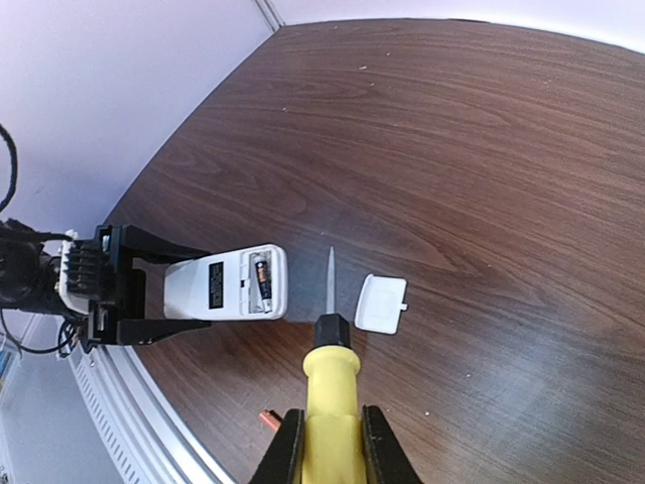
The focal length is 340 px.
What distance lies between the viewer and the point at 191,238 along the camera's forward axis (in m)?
0.438

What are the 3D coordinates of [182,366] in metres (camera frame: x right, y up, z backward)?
(-0.160, -0.141, -0.340)

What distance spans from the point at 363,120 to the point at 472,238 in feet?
0.719

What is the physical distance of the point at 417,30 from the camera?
19.51 inches

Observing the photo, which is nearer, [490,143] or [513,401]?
[513,401]

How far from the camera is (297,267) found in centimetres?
34.4

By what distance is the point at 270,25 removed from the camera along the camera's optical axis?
2.506ft

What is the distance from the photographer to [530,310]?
23.4 cm

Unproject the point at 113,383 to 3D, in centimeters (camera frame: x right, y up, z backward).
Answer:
(-28.6, -19.2, -36.7)

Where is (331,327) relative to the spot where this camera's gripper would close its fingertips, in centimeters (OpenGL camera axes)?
(0.0, 2.4, -2.3)

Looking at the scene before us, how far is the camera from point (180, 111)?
26.99 inches

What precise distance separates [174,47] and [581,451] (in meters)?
0.890

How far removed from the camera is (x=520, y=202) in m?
0.282

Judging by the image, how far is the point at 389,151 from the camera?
1.229 feet

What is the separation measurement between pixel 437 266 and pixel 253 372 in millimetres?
196

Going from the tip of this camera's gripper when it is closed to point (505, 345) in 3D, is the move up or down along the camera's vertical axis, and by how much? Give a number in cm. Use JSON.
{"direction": "down", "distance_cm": 2.6}

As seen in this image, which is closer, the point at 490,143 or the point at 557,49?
the point at 490,143

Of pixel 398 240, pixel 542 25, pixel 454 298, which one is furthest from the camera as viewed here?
pixel 542 25

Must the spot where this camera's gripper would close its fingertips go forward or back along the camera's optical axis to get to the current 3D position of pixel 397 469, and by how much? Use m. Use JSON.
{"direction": "back", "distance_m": 0.031}

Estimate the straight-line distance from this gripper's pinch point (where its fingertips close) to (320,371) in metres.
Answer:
0.017

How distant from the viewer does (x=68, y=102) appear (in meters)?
0.487

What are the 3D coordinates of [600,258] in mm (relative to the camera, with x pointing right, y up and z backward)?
(231, -16, -225)

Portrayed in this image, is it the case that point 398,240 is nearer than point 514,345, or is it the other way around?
point 514,345

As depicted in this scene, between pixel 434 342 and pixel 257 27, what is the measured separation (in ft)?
2.749

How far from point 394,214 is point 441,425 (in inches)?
7.80

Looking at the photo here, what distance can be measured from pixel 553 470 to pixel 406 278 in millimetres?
202

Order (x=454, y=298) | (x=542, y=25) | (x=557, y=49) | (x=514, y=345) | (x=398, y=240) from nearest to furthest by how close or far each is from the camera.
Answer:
1. (x=514, y=345)
2. (x=454, y=298)
3. (x=398, y=240)
4. (x=557, y=49)
5. (x=542, y=25)
